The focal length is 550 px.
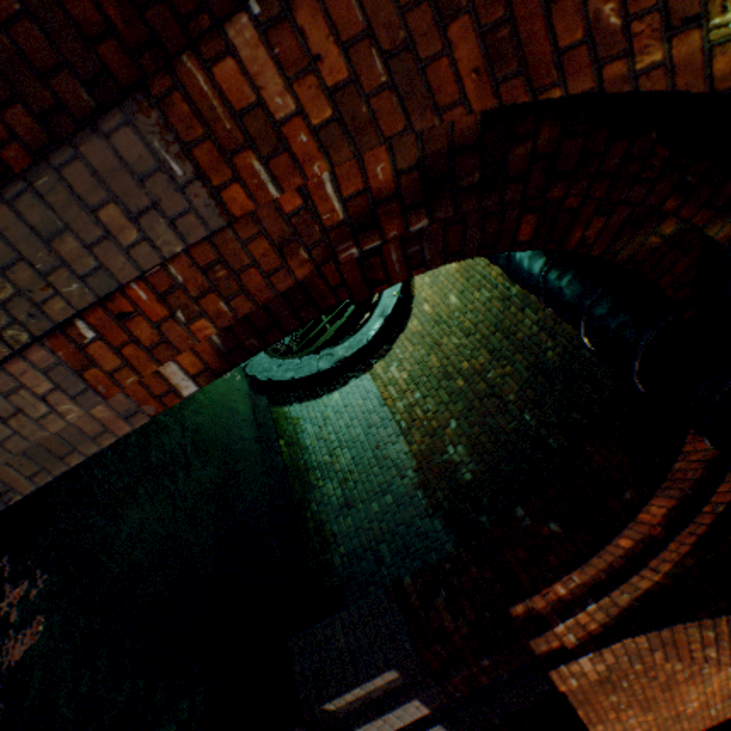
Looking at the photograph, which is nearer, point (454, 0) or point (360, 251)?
point (454, 0)

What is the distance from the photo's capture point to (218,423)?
7585 mm

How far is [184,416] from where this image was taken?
6.84 metres

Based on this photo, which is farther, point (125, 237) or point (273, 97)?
point (125, 237)

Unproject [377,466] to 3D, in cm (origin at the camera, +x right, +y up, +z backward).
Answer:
(11, -126, -689)

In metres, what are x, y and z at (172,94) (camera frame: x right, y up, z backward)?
(-0.57, 0.80, -1.56)

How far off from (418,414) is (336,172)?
5435 millimetres

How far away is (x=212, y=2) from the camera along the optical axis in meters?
1.64

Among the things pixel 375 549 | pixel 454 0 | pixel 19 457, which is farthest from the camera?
pixel 375 549

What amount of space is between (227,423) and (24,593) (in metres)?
4.70

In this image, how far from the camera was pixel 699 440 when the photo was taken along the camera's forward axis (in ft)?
12.5

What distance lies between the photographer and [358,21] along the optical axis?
1566mm

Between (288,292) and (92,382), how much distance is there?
2.91 ft

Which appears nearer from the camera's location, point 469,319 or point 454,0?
point 454,0

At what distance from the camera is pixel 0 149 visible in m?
1.67

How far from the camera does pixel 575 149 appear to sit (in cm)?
217

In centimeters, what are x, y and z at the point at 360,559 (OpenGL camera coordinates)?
(-9, -215, -608)

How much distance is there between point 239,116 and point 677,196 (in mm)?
1893

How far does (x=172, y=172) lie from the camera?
168 centimetres

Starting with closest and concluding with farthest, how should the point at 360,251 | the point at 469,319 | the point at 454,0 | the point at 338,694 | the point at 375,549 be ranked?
1. the point at 454,0
2. the point at 360,251
3. the point at 338,694
4. the point at 375,549
5. the point at 469,319

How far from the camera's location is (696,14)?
62.3 inches

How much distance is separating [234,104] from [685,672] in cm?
714

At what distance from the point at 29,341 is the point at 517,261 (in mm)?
3511
